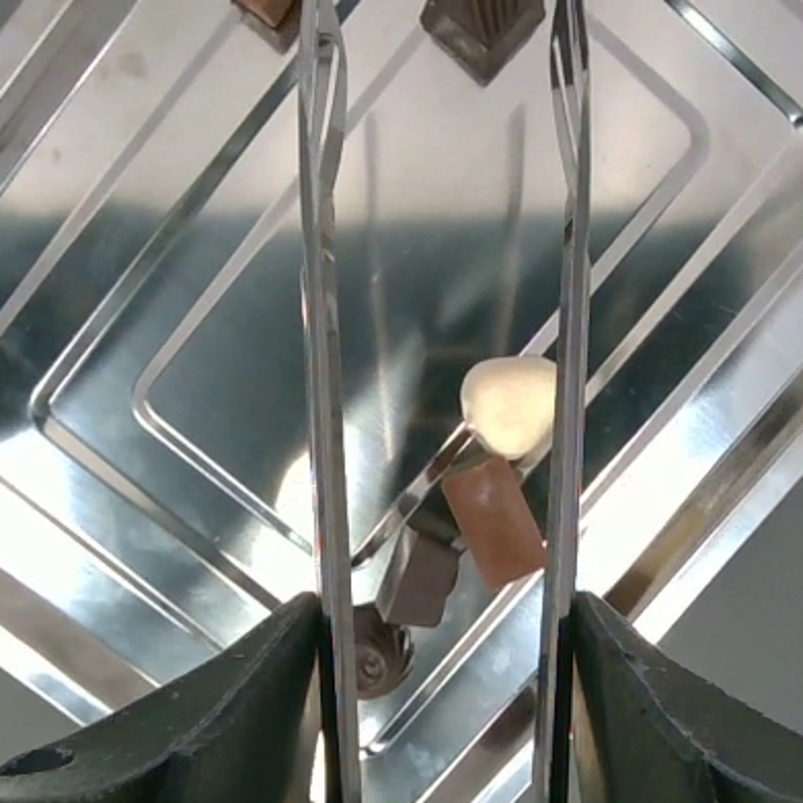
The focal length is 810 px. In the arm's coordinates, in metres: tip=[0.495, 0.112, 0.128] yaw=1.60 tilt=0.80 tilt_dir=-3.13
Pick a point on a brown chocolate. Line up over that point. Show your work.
Brown chocolate: pixel (495, 522)
Where the gripper would land: (442, 548)
Gap right in the picture ≈ 0.015 m
Gap up in the picture ≈ 0.008 m
Picture right, in the arm's axes = (cos(yaw), sin(yaw)) = (cos(1.60), sin(1.60)) = (-0.029, 1.000)
Picture up, in the arm's axes = (-sin(yaw), cos(yaw)) = (-1.000, -0.029)
Move = gap right × picture right + gap up × picture up = 0.015 × (-0.029, 1.000) + 0.008 × (-1.000, -0.029) = (-0.008, 0.015) m
Target = tip + move = (0.495, 0.112) + (-0.008, 0.015) = (0.487, 0.127) m
Distance to move = √((-0.008)² + 0.015²) = 0.017 m
Lined up already (within 0.02 m)? 0.017 < 0.02, so yes
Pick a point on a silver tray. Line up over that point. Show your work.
Silver tray: pixel (58, 411)
Where the gripper would land: (442, 548)
Gap right in the picture ≈ -0.118 m
Gap up in the picture ≈ 0.039 m
Picture right, in the arm's axes = (cos(yaw), sin(yaw)) = (cos(1.60), sin(1.60)) = (-0.029, 1.000)
Picture up, in the arm's axes = (-sin(yaw), cos(yaw)) = (-1.000, -0.029)
Move = gap right × picture right + gap up × picture up = -0.118 × (-0.029, 1.000) + 0.039 × (-1.000, -0.029) = (-0.036, -0.119) m
Target = tip + move = (0.495, 0.112) + (-0.036, -0.119) = (0.459, -0.007) m
Distance to move = √((-0.036)² + (-0.119)²) = 0.124 m
Lined up already (within 0.02 m)? 0.124 ≥ 0.02, so no
